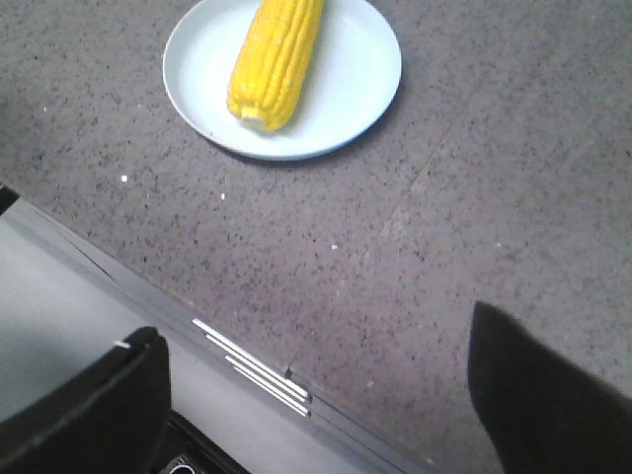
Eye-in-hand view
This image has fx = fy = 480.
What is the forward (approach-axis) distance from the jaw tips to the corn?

About 0.27m along the axis.

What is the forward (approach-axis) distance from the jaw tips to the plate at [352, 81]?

About 0.31m along the axis.

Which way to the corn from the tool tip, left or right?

Should be left.

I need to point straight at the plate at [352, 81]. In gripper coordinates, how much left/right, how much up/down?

It's 0.03m to the right and 0.04m up.

